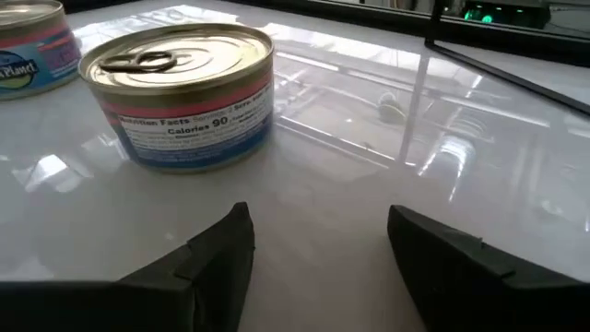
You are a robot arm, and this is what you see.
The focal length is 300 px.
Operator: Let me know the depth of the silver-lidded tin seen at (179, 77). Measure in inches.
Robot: 4.4
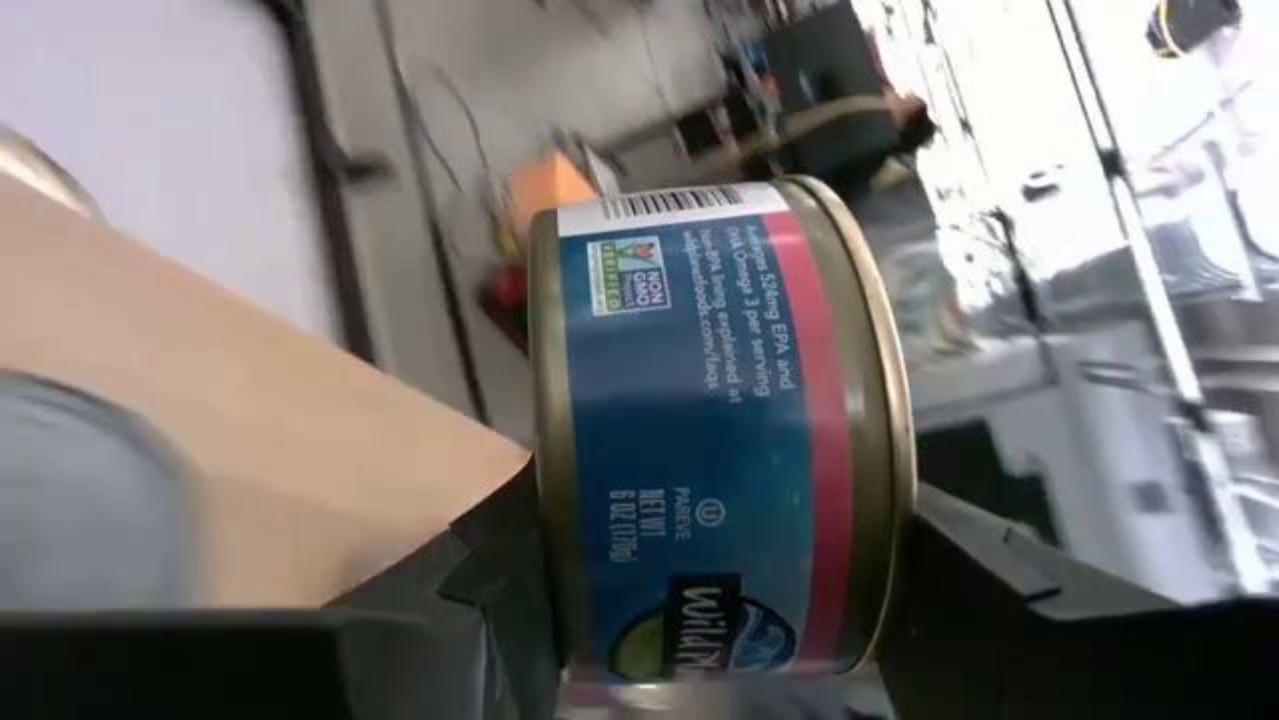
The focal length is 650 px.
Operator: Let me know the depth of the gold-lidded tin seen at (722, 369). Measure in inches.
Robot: 3.2
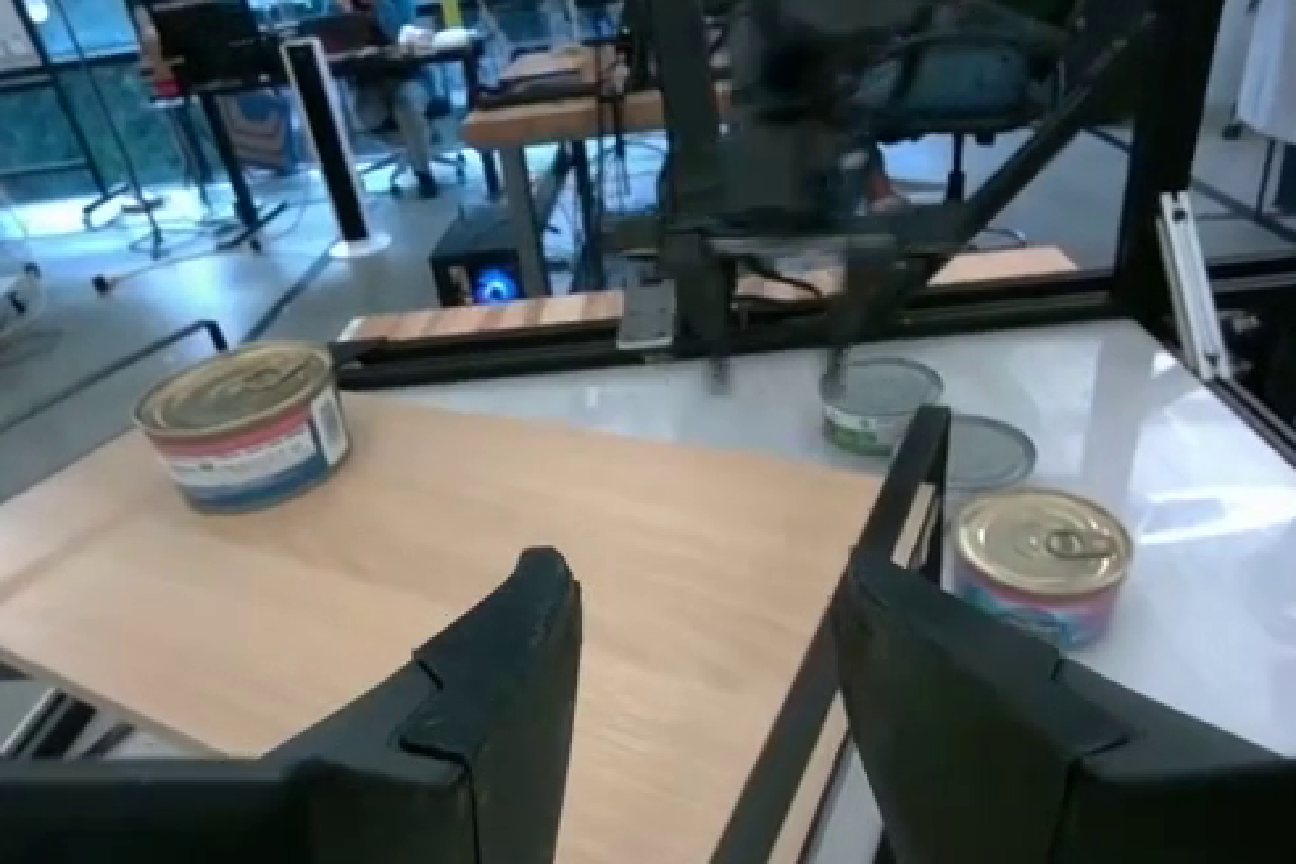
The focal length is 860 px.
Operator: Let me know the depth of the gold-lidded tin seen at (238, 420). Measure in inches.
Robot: 13.7
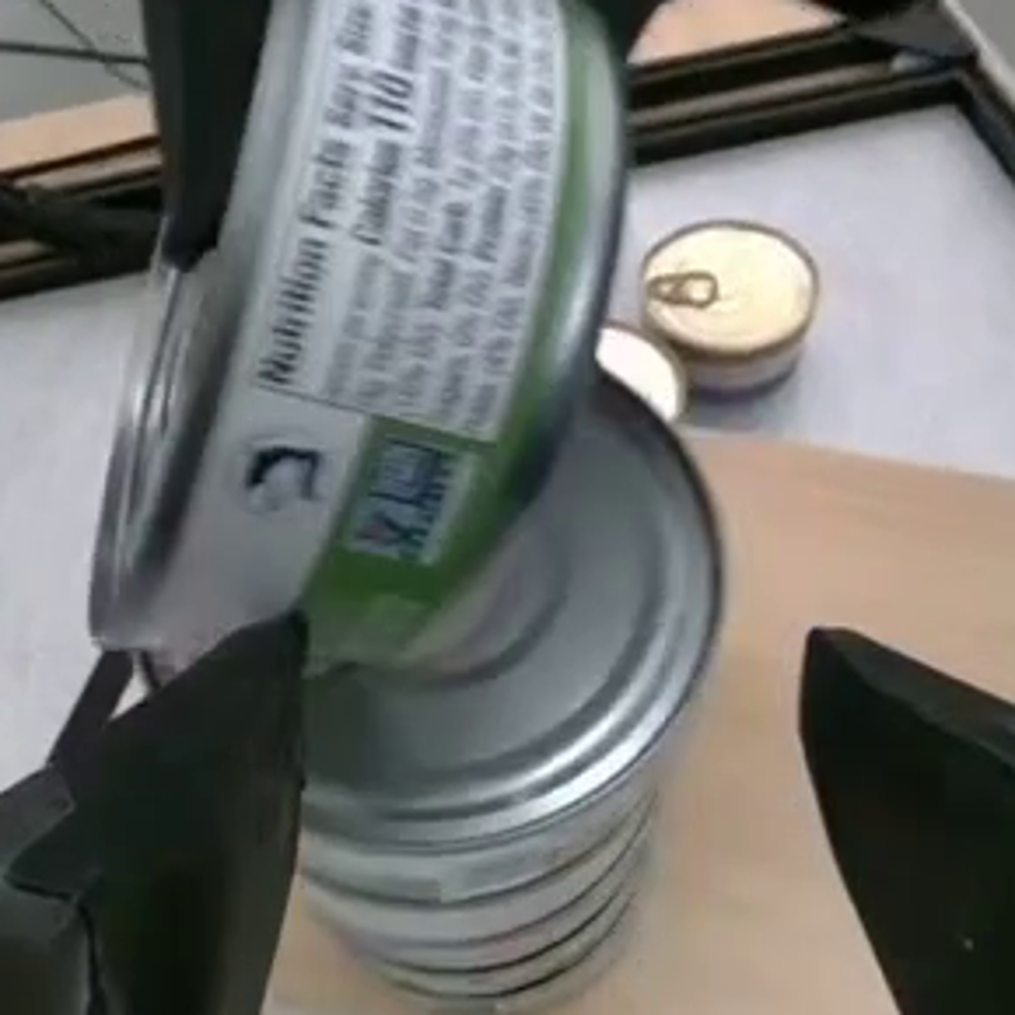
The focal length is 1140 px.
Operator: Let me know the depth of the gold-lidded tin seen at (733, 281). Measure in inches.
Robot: 21.2
